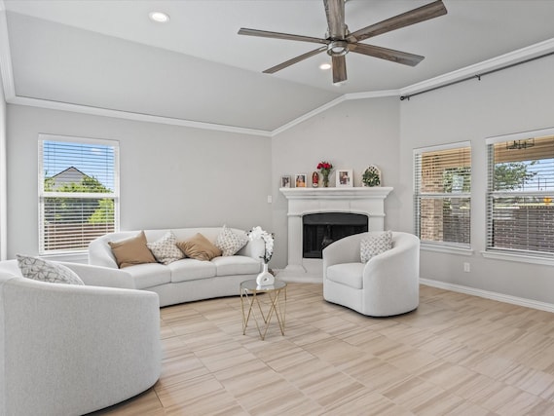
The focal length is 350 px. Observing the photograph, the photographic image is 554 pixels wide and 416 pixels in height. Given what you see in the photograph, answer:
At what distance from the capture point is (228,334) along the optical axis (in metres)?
3.30

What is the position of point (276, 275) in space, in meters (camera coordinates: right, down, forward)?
(-0.01, 1.12, 5.79)

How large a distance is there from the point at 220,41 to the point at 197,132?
2040mm

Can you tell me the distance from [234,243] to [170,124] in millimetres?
2025

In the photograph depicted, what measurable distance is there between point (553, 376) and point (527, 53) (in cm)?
332

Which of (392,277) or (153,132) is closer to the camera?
(392,277)

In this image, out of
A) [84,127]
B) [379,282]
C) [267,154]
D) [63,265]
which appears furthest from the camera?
[267,154]

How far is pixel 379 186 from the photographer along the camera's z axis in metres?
5.29

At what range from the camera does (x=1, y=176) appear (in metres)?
3.56

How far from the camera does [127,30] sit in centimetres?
338

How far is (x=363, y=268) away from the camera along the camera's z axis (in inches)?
156

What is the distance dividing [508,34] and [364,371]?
3.57m

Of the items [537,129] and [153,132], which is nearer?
[537,129]

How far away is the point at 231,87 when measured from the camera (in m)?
4.71

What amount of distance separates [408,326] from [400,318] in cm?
26

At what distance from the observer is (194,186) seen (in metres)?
5.44

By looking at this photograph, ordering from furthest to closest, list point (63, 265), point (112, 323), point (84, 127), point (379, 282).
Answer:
point (84, 127), point (379, 282), point (63, 265), point (112, 323)

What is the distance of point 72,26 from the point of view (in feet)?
10.8

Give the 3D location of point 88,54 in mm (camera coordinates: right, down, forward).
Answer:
(-1986, -1618, 3665)

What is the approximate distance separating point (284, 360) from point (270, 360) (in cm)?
12

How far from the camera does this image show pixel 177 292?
4232mm

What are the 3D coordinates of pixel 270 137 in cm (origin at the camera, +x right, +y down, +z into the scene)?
(-12, -126, 622)

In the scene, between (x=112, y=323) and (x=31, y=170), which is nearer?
(x=112, y=323)
